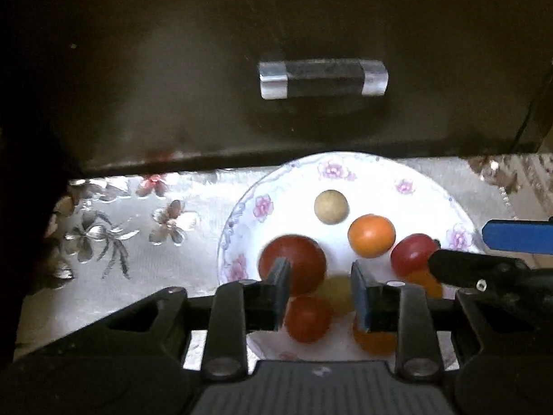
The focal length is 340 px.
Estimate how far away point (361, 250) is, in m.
0.224
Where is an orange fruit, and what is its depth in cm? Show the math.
Pixel: (372, 234)
Endpoints: (350, 246), (392, 225)
Apparent size = √((392 - 350)² + (246 - 225)²) = 47 px
Actual size ≈ 3.2 cm
Depth = focal length · actual size / apparent size = 340 · 3.2 / 47 = 23.1 cm
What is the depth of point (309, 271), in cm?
19.6
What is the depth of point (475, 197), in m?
0.285
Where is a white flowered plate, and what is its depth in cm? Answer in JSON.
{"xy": [377, 185], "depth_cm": 26.6}
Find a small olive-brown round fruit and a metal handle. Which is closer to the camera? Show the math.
Small olive-brown round fruit: at (329, 206), depth ≈ 24.2 cm
Metal handle: at (324, 77), depth ≈ 21.7 cm
Depths: 21.7 < 24.2
Closer to the camera: metal handle
